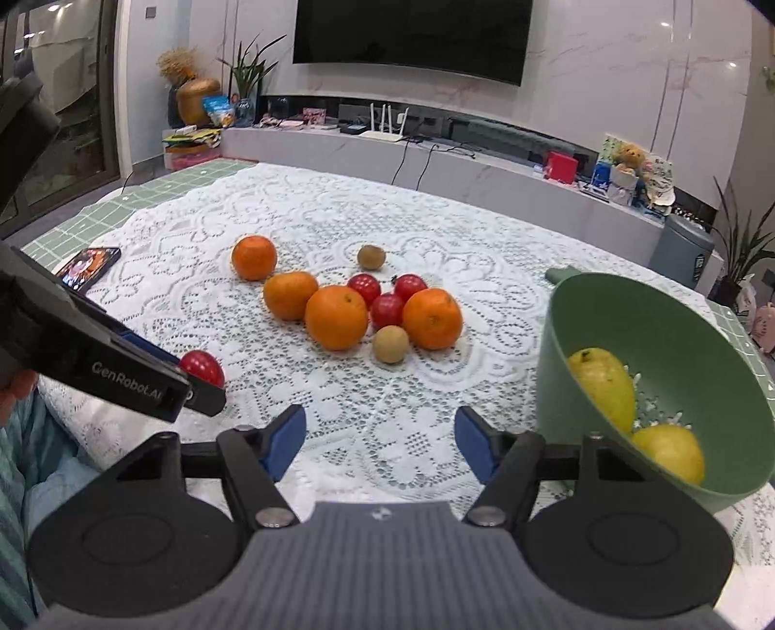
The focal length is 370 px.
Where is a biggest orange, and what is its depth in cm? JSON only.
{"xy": [337, 313], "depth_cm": 24.8}
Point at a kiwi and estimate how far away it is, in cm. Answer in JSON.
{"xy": [369, 254], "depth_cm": 35.3}
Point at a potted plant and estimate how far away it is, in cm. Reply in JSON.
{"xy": [248, 73], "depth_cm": 169.3}
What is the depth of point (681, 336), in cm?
22.5
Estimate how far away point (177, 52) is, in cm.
163.9
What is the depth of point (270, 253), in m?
0.322
